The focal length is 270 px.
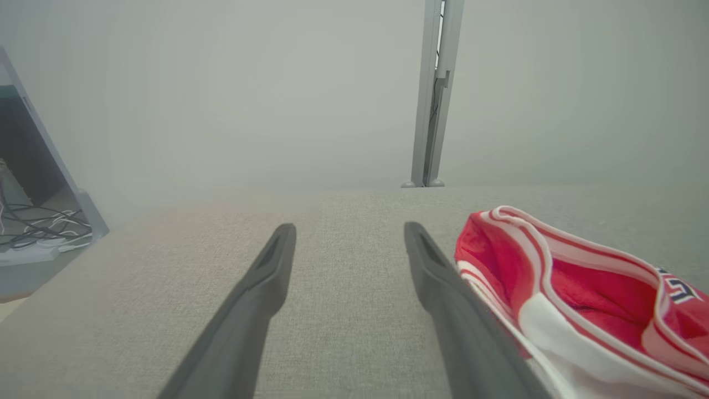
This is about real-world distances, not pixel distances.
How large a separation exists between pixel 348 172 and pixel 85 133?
2.342 feet

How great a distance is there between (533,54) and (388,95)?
0.32 meters

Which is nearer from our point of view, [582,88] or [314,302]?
[314,302]

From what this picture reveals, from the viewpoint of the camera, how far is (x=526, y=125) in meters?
0.65

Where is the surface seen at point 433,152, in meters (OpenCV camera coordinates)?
(0.200, -0.150, 0.696)

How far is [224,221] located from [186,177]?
499 millimetres

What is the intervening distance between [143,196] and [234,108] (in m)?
0.42

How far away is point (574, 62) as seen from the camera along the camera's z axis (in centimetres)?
57.3

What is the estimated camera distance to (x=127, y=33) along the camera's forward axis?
0.57m

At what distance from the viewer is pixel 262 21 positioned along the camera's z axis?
0.55m

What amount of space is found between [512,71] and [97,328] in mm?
796

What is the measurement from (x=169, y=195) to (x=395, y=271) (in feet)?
2.58

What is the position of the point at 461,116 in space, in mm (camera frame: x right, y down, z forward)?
(255, -227, 646)

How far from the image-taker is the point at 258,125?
2.181 feet

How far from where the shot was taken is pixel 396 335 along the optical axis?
205mm

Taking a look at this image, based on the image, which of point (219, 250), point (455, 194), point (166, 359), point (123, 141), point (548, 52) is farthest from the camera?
point (123, 141)

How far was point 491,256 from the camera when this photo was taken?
18.9cm

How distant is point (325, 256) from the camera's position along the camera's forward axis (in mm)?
284

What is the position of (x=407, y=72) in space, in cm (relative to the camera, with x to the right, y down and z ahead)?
(11.6, -30.6, 59.5)

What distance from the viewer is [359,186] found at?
29.15 inches

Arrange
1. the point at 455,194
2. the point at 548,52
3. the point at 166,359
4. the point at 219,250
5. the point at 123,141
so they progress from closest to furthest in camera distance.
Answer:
the point at 166,359 → the point at 219,250 → the point at 455,194 → the point at 548,52 → the point at 123,141

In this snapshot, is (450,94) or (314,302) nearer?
(314,302)
